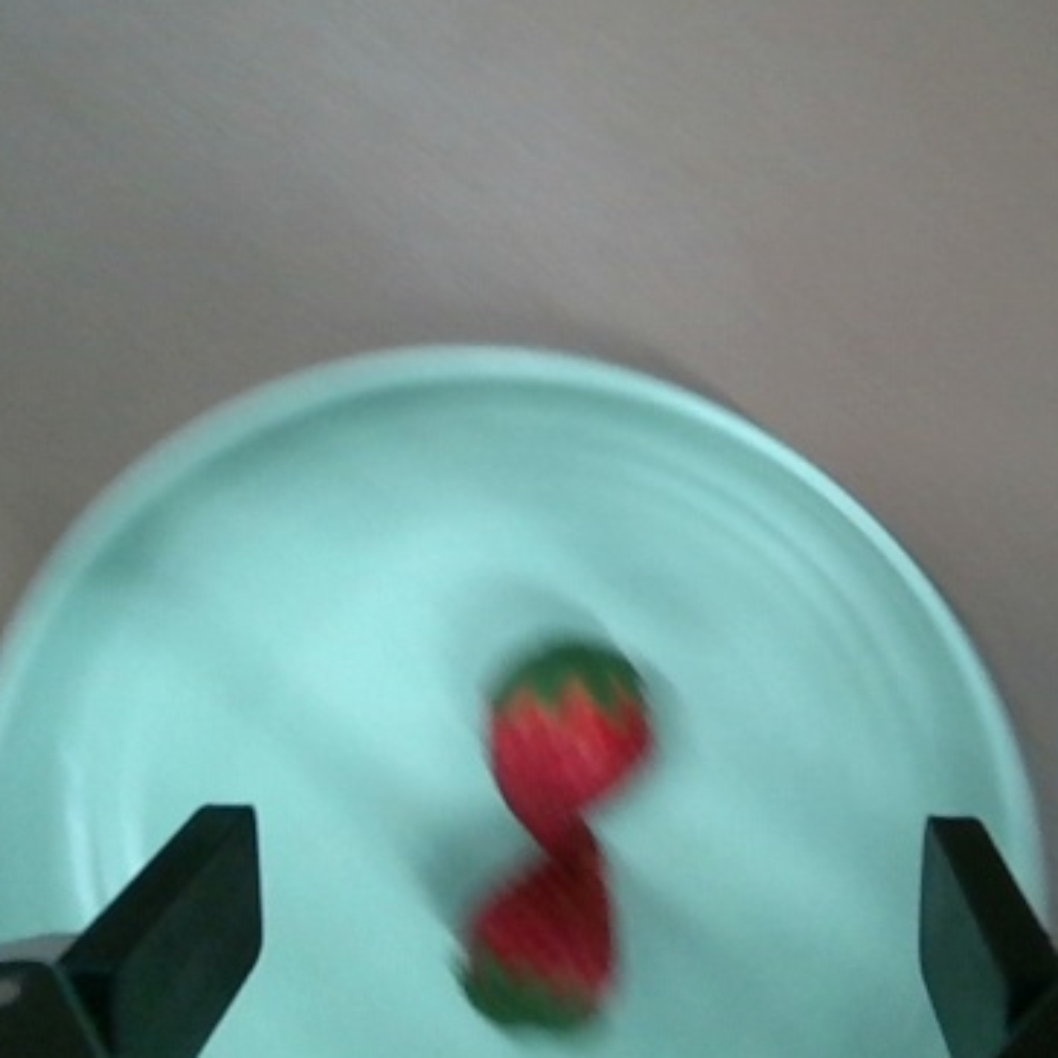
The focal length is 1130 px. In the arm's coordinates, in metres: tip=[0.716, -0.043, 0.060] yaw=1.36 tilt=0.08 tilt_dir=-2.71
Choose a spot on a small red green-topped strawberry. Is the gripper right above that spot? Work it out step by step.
Small red green-topped strawberry: pixel (568, 731)
Where the gripper would land: (623, 766)
Gap right in the image ≈ -0.010 m
Gap up in the image ≈ 0.008 m
Image right, in the arm's axes = (cos(yaw), sin(yaw)) = (cos(1.36), sin(1.36)) = (0.209, 0.978)
Image up, in the arm's axes = (-sin(yaw), cos(yaw)) = (-0.978, 0.209)
Move = gap right · image right + gap up · image up = -0.010 · (0.209, 0.978) + 0.008 · (-0.978, 0.209) = (-0.010, -0.008) m
Target = tip + move = (0.716, -0.043) + (-0.010, -0.008) = (0.706, -0.051) m
Length of the move = √((-0.010)² + (-0.008)²) = 0.013 m
Lined up (within 0.02 m)? 0.013 < 0.02, so yes
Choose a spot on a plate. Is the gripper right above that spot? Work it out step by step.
Plate: pixel (277, 626)
Where the gripper would land: (623, 766)
Gap right in the image ≈ -0.069 m
Gap up in the image ≈ 0.027 m
Image right, in the arm's axes = (cos(yaw), sin(yaw)) = (cos(1.36), sin(1.36)) = (0.209, 0.978)
Image up, in the arm's axes = (-sin(yaw), cos(yaw)) = (-0.978, 0.209)
Move = gap right · image right + gap up · image up = -0.069 · (0.209, 0.978) + 0.027 · (-0.978, 0.209) = (-0.041, -0.062) m
Target = tip + move = (0.716, -0.043) + (-0.041, -0.062) = (0.675, -0.105) m
Length of the move = √((-0.041)² + (-0.062)²) = 0.074 m
Lined up (within 0.02 m)? 0.074 ≥ 0.02, so no
